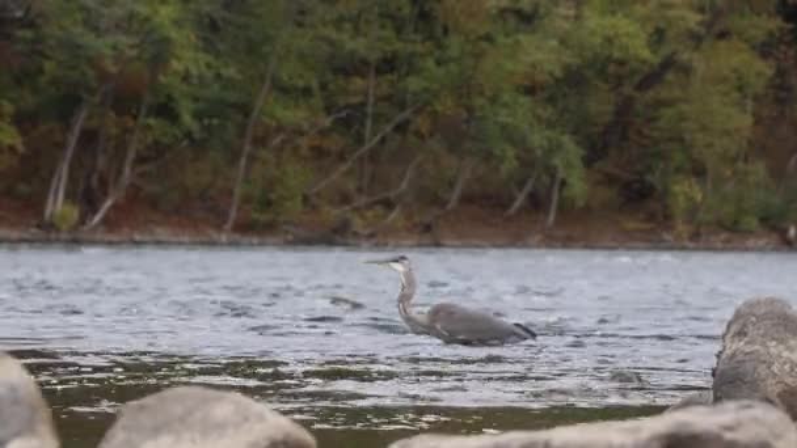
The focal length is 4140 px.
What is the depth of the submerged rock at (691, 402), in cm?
2381.2
